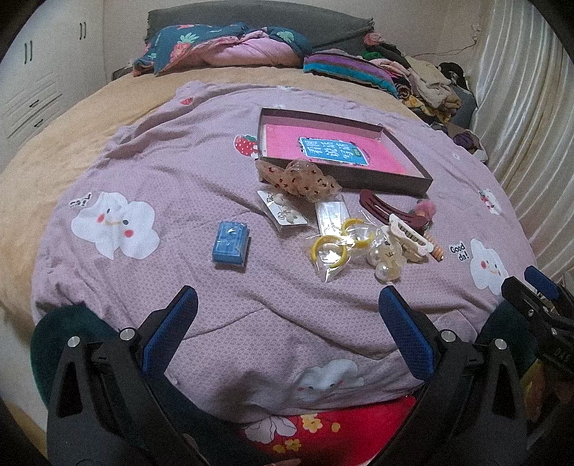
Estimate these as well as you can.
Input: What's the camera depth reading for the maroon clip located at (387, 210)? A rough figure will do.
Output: 296 mm from the camera.
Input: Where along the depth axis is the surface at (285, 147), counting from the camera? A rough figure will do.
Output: That's 380 mm.
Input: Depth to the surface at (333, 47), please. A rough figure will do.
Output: Approximately 1512 mm.
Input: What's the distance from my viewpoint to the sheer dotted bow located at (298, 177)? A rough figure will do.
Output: Maybe 242 mm.
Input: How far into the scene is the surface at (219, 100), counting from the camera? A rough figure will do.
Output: I'd say 508 mm.
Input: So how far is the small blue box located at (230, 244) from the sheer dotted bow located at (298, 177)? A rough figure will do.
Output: Roughly 103 mm in a straight line.
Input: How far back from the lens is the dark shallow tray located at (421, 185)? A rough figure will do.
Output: I'd estimate 332 mm.
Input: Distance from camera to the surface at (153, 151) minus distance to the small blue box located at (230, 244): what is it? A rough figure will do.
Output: Roughly 122 mm farther from the camera.
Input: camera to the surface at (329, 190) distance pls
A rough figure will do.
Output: Somewhere near 272 mm.
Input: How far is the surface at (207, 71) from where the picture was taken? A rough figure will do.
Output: Estimated at 912 mm.
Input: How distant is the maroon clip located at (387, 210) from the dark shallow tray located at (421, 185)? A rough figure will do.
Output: 110 mm or so.
